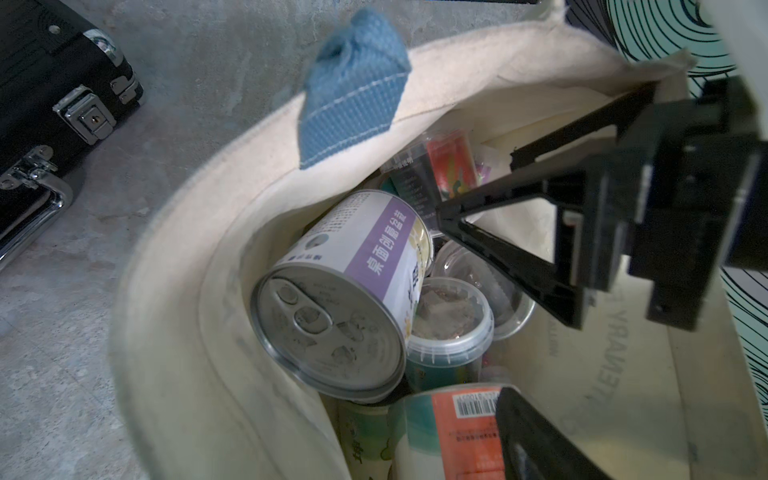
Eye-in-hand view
Looking through the wrist camera, the vertical separation between the gripper's forward line and the black case located at 70,87 is 9.5 cm up.
Relative to the end effector, the black case located at 70,87 falls on the left.
From where the picture was taken, the black case located at 70,87 is about 18.2 cm away.
